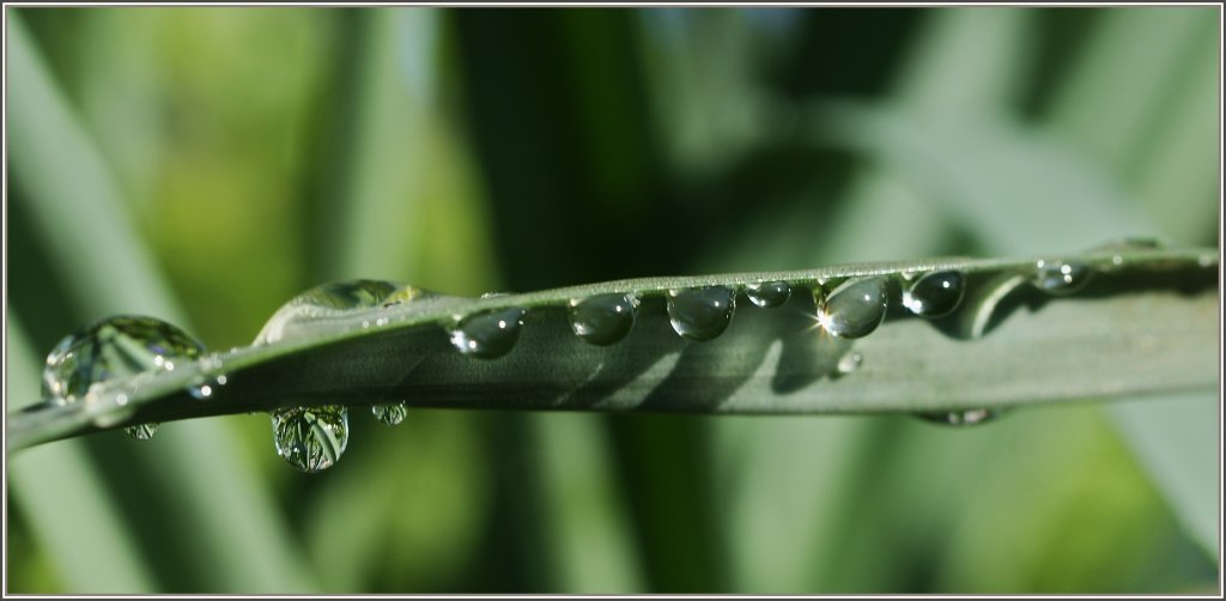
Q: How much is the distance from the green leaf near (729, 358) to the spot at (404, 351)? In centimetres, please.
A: 1.2
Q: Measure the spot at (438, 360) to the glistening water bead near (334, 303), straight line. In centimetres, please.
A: 0.5
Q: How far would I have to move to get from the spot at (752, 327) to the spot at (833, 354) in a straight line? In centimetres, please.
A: 0.3
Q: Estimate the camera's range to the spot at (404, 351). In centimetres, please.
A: 4.5
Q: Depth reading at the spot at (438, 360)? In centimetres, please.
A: 4.6
